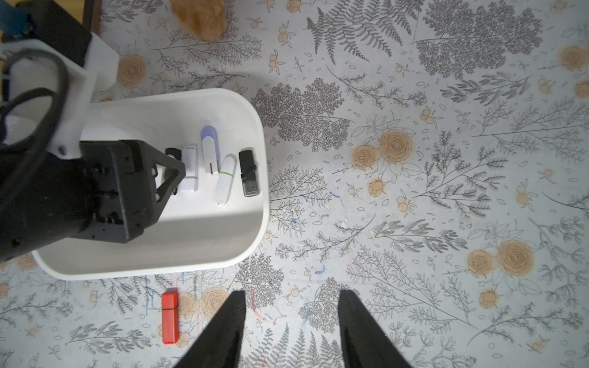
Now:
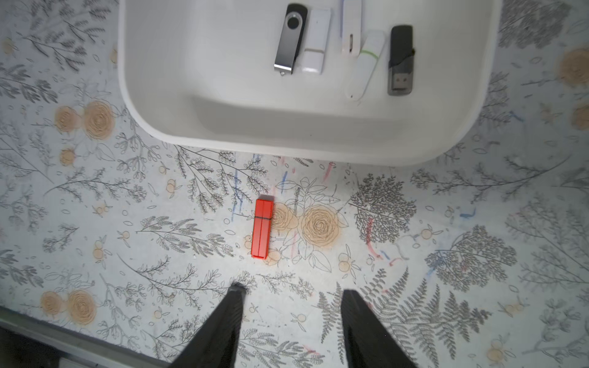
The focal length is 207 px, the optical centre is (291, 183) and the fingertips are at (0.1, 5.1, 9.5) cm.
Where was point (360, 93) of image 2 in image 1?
[225, 199]
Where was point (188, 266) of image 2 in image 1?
[113, 365]
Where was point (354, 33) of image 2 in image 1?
[212, 162]
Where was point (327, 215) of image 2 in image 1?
[220, 294]
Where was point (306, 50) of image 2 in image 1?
[183, 177]
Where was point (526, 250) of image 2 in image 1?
[365, 289]
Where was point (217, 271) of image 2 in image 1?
[138, 362]
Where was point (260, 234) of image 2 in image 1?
[168, 323]
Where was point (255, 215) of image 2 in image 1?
[162, 308]
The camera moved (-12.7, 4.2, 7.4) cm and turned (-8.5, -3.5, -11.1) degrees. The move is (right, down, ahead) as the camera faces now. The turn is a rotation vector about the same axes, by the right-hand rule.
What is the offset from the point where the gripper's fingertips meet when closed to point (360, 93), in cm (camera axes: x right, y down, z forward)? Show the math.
In image 1: (225, 199)
Lens distortion: small
Without the rotation = (225, 199) rotated by (8.5, 3.5, 11.1) degrees = (240, 157)
Shift in x = 240 - 360 = -120 px
Pixels from centre = 240 - 291 = -51 px
Depth = (focal length * move right - pixels from centre * move ahead) / shift = (207 * (-12.7) - (-51) * 7.4) / (-120) = (-2628.9 - (-377.4)) / (-120) = -2251.5 / (-120) = 18.8 cm
Right of the camera: about 6.3 cm
Down from the camera: about -7.6 cm
Offset = (right, down, depth) - fingertips = (6.3, -7.6, 18.8) - (0.1, 5.1, 9.5) = (6.2, -12.7, 9.3) cm
Between the fingers? no
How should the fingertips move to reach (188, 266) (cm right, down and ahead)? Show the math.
In image 1: (113, 365)
Lens distortion: small
Without the rotation = (113, 365) rotated by (8.5, 3.5, 11.1) degrees = (125, 280)
Shift in x = 125 - 188 = -63 px
Pixels from centre = 125 - 291 = -166 px
Depth = (focal length * move right - pixels from centre * move ahead) / shift = (207 * (-12.7) - (-166) * 7.4) / (-63) = (-2628.9 - (-1228.4)) / (-63) = -1400.5 / (-63) = 22.2 cm
Right of the camera: about -11.1 cm
Down from the camera: about 8.4 cm
Offset = (right, down, depth) - fingertips = (-11.1, 8.4, 22.2) - (0.1, 5.1, 9.5) = (-11.2, 3.3, 12.7) cm
Between the fingers? no
